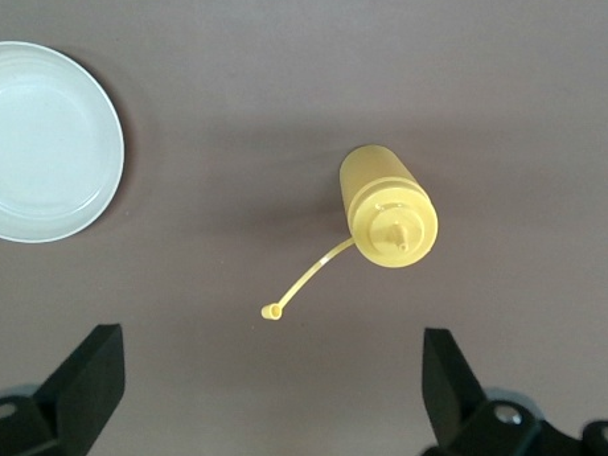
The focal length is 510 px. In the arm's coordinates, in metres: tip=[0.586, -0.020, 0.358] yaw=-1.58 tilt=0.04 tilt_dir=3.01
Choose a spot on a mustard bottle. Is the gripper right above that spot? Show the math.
Mustard bottle: at (387, 209)
Going straight down, the gripper lands at: (298, 156)
Offset right in the image: about 0.065 m
Offset up in the image: about -0.009 m
Image right, in the arm's axes = (cos(yaw), sin(yaw)) = (cos(-1.58), sin(-1.58)) = (-0.009, -1.000)
Image up, in the arm's axes = (-sin(yaw), cos(yaw)) = (1.000, -0.009)
Move = offset right * image right + offset up * image up = 0.065 * (-0.009, -1.000) + (-0.009) * (1.000, -0.009) = (-0.010, -0.065) m
Goal = tip + move = (0.586, -0.020) + (-0.010, -0.065) = (0.576, -0.085) m
Length of the move = sqrt((-0.010)^2 + (-0.065)^2) = 0.066 m
Lined up (within 0.02 m)? 0.066 >= 0.02, so no
